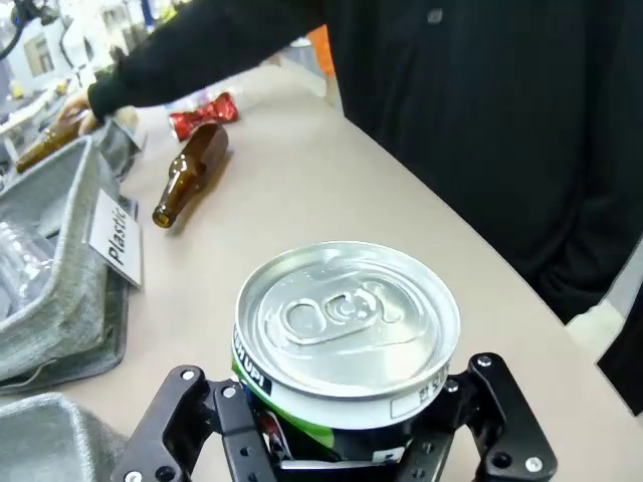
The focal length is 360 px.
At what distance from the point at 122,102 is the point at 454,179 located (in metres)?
0.529

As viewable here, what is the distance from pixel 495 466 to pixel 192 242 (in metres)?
0.372

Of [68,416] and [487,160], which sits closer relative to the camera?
[68,416]

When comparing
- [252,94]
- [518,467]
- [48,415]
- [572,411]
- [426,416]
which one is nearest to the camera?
[518,467]

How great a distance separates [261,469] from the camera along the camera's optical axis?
78 mm

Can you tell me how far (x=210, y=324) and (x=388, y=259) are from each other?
0.232m

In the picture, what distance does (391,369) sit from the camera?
8.7cm

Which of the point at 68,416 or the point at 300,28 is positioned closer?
the point at 68,416

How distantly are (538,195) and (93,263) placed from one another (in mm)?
434

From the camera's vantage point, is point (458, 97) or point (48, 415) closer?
point (48, 415)

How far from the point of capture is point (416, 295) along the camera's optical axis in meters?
0.106

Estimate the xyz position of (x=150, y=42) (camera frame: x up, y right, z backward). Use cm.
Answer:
(32.6, -27.4, -47.0)

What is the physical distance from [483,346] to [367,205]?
0.201 meters

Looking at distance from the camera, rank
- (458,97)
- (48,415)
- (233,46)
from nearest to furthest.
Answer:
(48,415)
(458,97)
(233,46)

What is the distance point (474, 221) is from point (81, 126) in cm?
63.2

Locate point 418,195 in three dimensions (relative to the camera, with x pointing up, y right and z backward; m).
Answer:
(0.060, 0.109, -0.403)

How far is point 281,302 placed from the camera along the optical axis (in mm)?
106

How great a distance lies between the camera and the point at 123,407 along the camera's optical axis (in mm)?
250

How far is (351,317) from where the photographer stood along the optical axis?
100 mm

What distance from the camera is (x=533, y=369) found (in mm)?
238

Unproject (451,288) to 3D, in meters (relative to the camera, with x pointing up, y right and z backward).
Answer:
(-0.035, 0.112, -0.304)

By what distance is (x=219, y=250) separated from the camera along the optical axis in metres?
0.373

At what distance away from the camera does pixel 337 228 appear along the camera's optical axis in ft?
1.231
